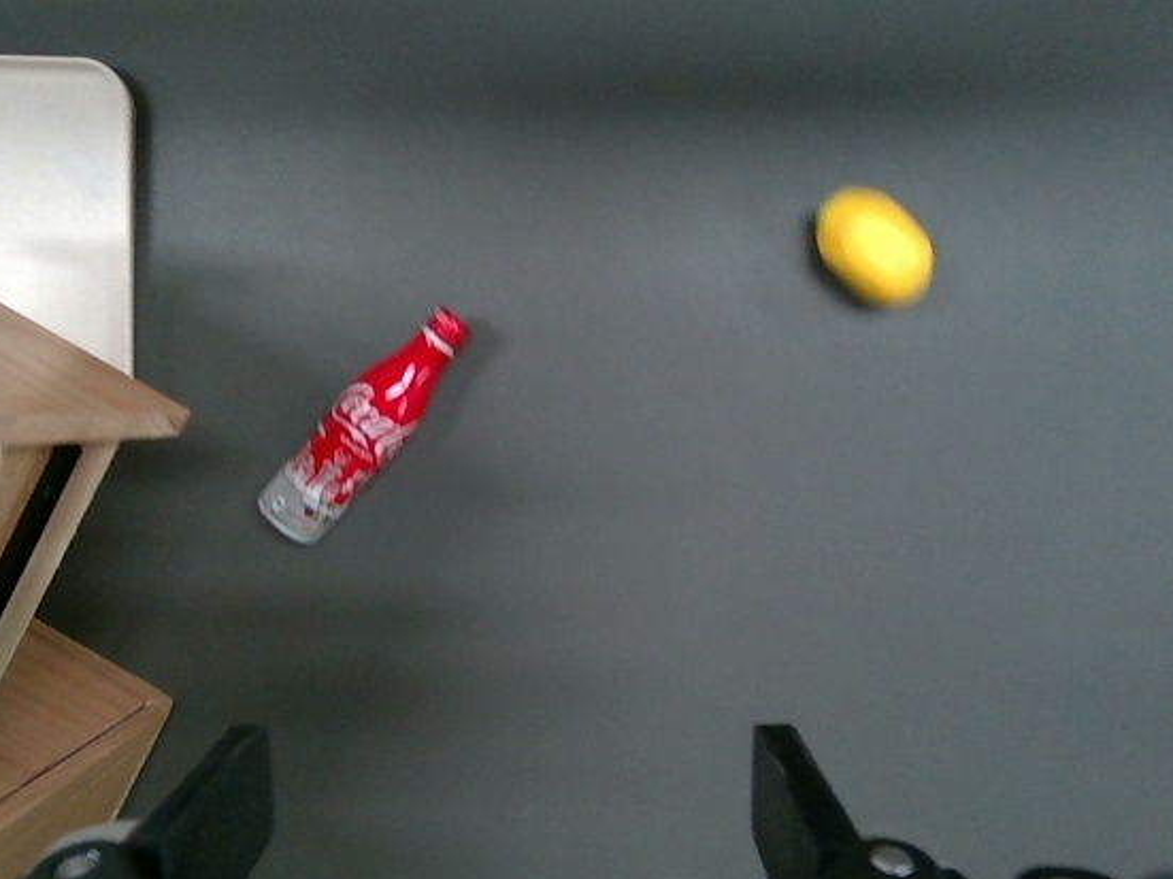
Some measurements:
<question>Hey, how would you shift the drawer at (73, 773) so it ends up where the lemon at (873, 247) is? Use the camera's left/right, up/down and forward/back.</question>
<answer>Right: 51.6 centimetres / up: 34.0 centimetres / back: 0.3 centimetres</answer>
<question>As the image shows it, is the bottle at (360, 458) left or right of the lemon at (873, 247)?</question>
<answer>Left</answer>
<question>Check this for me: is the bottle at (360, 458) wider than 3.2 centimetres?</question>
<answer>Yes</answer>
